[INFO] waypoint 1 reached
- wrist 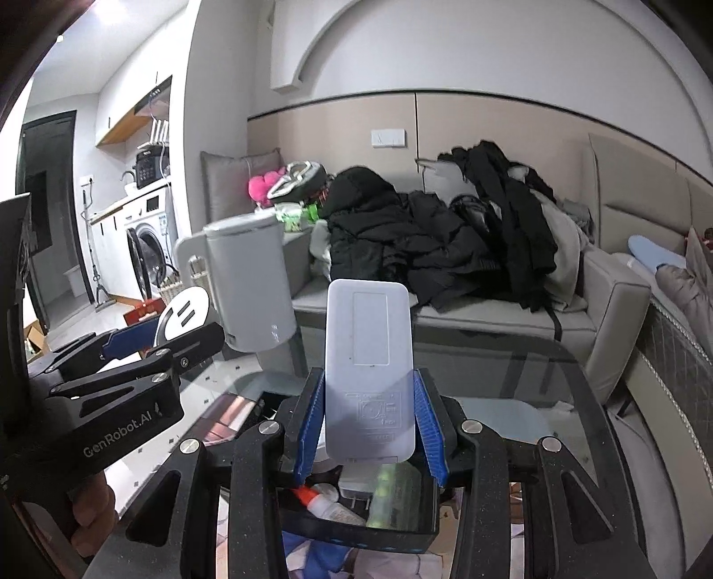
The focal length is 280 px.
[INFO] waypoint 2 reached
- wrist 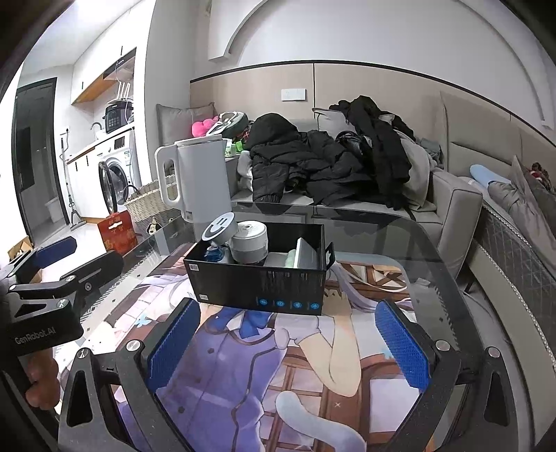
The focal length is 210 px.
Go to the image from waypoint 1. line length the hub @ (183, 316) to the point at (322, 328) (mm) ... 374
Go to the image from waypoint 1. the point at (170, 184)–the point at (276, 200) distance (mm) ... 636
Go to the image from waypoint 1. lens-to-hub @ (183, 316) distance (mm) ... 153
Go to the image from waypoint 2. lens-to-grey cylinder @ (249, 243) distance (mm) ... 284
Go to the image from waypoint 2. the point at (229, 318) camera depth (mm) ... 253
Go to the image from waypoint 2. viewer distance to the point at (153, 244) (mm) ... 428
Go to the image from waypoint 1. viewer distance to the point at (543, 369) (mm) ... 373
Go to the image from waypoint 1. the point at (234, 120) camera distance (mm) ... 1177
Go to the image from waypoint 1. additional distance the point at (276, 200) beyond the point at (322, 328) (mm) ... 595
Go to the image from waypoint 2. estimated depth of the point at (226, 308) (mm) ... 267
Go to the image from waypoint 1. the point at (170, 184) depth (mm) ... 1028
